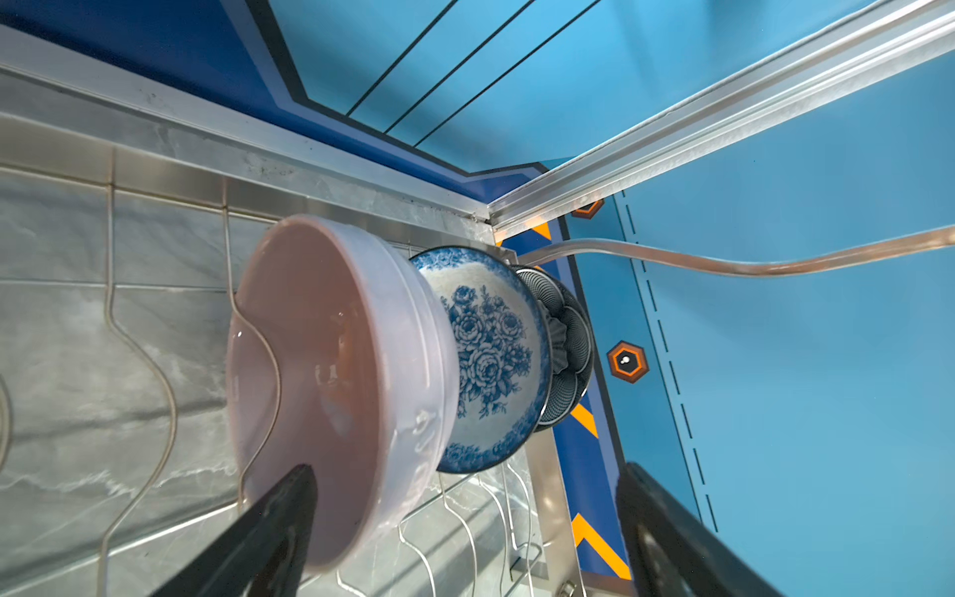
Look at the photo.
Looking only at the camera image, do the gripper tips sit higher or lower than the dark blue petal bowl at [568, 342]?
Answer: lower
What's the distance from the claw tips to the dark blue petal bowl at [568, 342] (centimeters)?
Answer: 18.2
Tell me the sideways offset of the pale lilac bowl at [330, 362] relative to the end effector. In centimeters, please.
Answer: left: 6.6
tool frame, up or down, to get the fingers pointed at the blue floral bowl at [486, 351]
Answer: down
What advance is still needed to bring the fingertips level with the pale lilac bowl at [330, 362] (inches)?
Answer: 2.6
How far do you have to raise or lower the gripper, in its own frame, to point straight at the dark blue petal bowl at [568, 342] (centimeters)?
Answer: down: 6.0
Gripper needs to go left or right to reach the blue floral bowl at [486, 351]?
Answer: right
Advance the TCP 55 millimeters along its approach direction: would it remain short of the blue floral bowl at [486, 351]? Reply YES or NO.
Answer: YES
